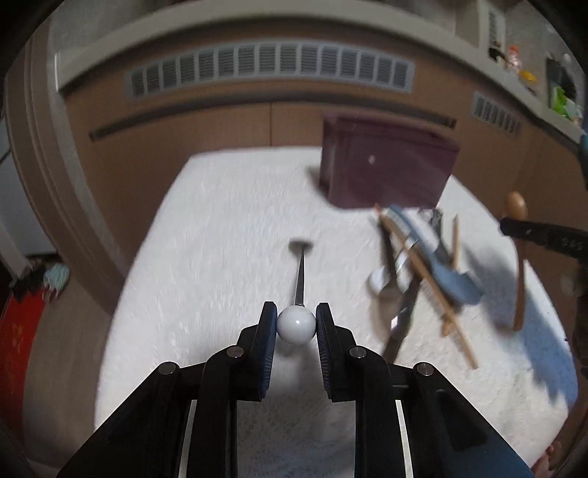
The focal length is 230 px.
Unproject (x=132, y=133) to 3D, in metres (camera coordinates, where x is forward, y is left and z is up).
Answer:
(0.351, 0.353, 0.250)

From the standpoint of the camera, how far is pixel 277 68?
316 millimetres

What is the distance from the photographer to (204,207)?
272 millimetres

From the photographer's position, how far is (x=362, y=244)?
0.769 feet

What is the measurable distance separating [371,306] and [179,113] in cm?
47.1

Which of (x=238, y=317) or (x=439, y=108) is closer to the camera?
(x=238, y=317)

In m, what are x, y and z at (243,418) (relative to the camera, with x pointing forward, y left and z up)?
(0.114, 0.033, -0.111)

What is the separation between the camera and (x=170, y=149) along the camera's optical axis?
15.71 inches

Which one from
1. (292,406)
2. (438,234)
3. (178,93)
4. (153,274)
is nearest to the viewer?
(292,406)

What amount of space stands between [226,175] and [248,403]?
0.312 metres

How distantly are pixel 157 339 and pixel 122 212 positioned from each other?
522 mm

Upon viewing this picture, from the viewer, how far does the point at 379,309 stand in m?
0.163

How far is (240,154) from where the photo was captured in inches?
15.80

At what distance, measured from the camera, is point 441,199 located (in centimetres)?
32.2

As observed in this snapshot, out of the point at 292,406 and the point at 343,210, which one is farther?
the point at 343,210

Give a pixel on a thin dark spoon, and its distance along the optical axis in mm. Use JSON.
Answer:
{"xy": [300, 271], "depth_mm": 200}

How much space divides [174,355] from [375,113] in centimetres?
51.3

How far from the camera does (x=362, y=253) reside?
22.4 centimetres
